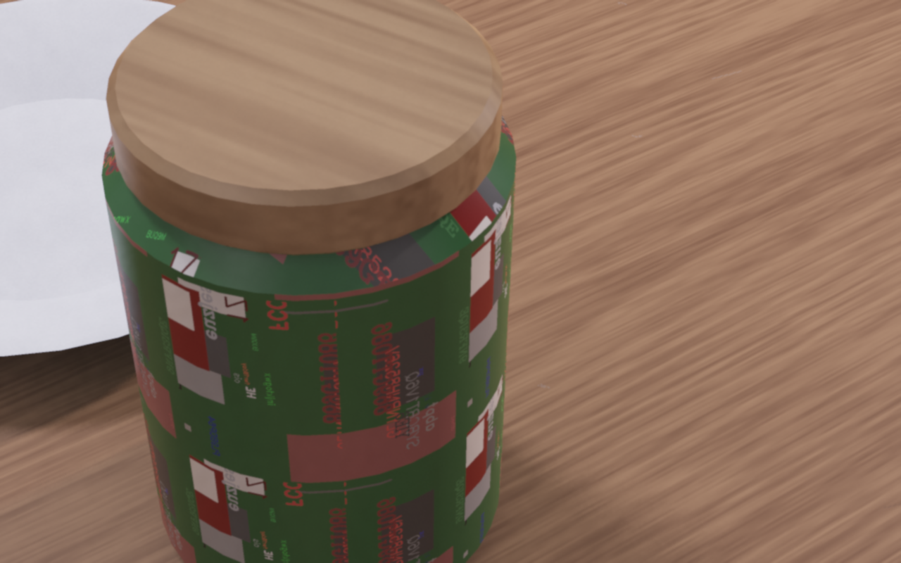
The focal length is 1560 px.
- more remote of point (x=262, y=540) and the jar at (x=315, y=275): Point (x=262, y=540)
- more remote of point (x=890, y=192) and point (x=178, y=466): Point (x=890, y=192)
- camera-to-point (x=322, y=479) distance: 31 centimeters
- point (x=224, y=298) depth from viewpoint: 28 centimeters
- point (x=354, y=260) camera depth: 28 centimeters
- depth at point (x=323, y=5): 31 centimeters
